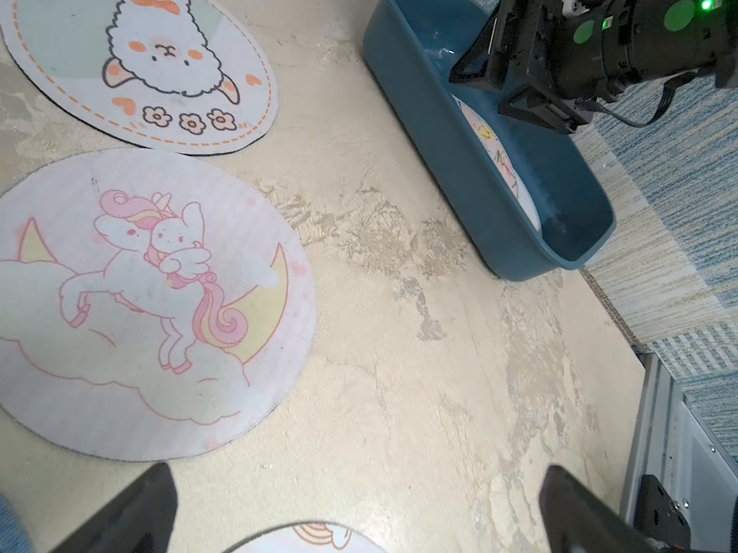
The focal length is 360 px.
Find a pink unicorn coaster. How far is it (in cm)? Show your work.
Pixel: (137, 289)
Endpoints: (135, 149), (135, 460)
Size in pixels = 460 - 149 = 311 px
Physical size: about 16.9 cm
Distance from the camera = focal length * physical size / size in pixels = 360 * 16.9 / 311 = 19.6 cm
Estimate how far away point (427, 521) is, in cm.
23.8
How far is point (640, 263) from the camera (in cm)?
49.8
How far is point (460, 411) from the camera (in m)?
0.29
